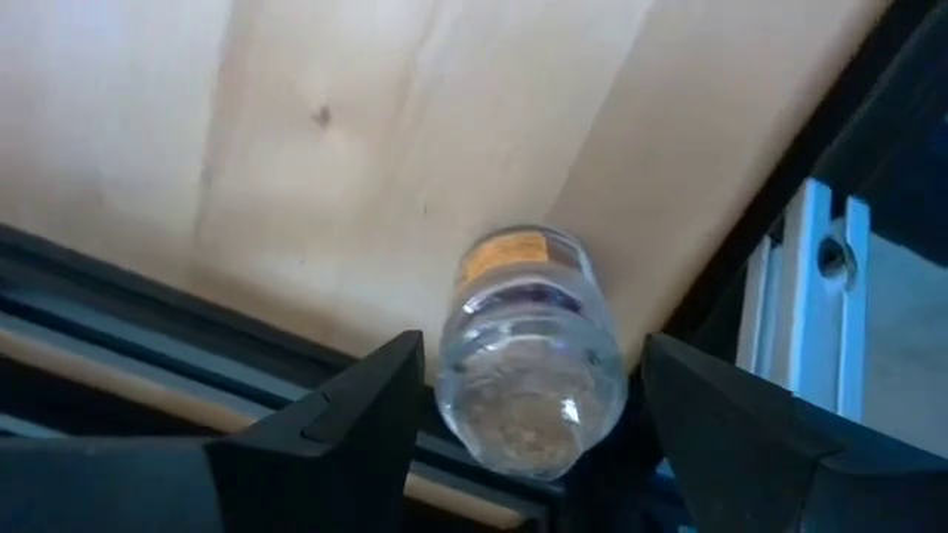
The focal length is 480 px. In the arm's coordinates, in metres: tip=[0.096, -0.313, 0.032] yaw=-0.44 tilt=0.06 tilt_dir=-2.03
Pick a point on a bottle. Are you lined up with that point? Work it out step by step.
Bottle: at (522, 356)
Spot straight below the gripper: (522, 355)
Offset right in the image ~ -0.001 m
Offset up in the image ~ 0.005 m
Image right, in the arm's axes = (cos(yaw), sin(yaw)) = (cos(-0.44), sin(-0.44)) = (0.905, -0.426)
Image up, in the arm's axes = (-sin(yaw), cos(yaw)) = (0.426, 0.905)
Move = offset right * image right + offset up * image up = -0.001 * (0.905, -0.426) + 0.005 * (0.426, 0.905) = (0.001, 0.005) m
Goal = tip + move = (0.096, -0.313) + (0.001, 0.005) = (0.097, -0.308) m
Distance to move = sqrt(0.001**2 + 0.005**2) = 0.005 m
Lined up (within 0.02 m)? 0.005 < 0.02, so yes
